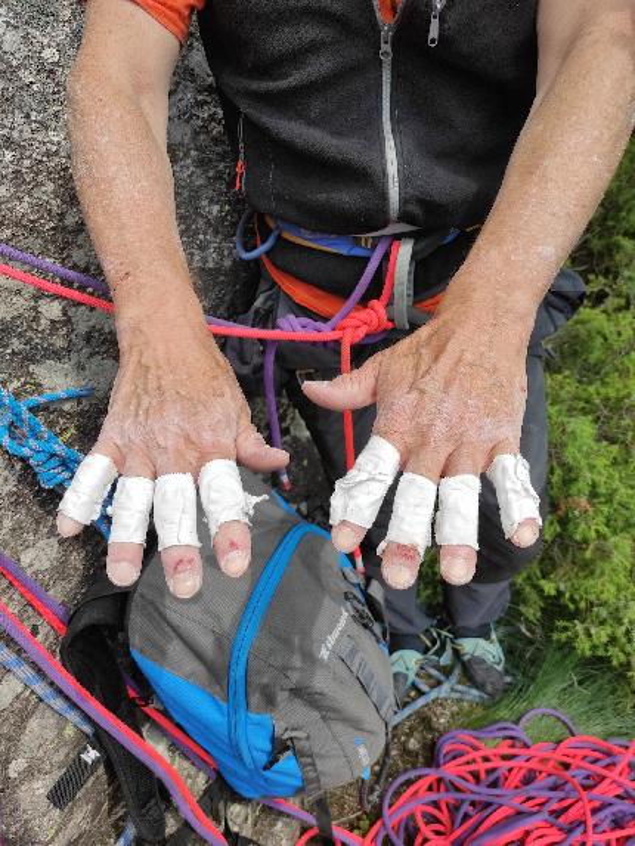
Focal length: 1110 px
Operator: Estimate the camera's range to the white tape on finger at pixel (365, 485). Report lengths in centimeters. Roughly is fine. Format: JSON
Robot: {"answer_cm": 91}
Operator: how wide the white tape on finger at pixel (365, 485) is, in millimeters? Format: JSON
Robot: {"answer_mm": 36}
